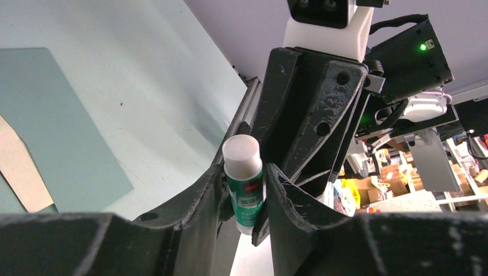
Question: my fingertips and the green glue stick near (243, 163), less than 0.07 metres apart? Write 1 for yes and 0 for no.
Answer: 1

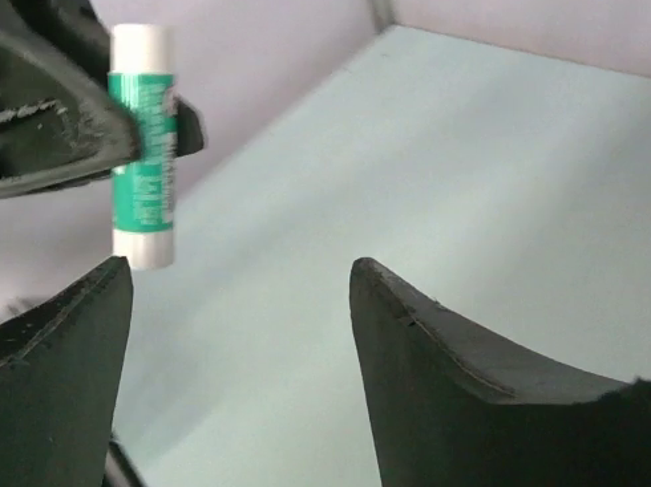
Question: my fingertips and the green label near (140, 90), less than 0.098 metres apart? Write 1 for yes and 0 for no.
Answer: 1

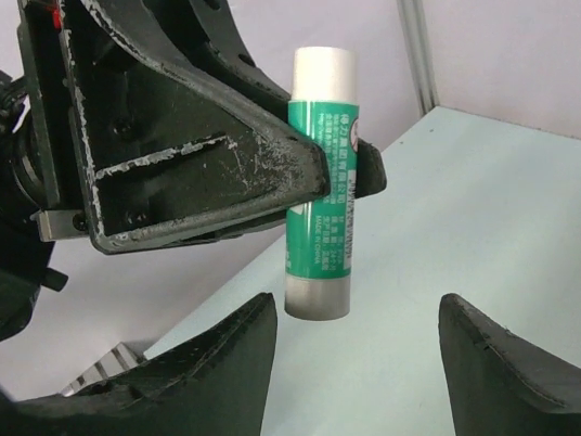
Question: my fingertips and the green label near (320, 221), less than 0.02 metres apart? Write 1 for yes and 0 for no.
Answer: 0

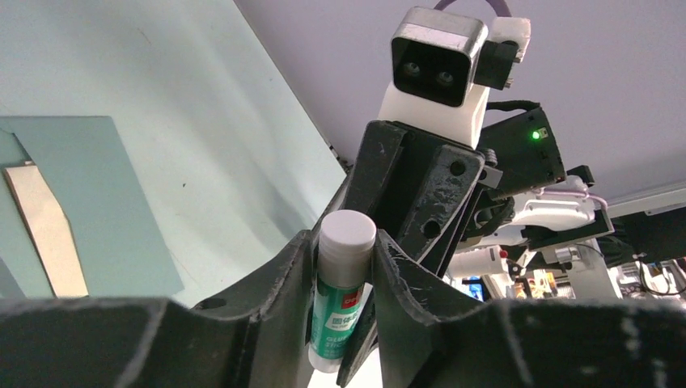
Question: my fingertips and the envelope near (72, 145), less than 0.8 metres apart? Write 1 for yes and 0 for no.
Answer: 1

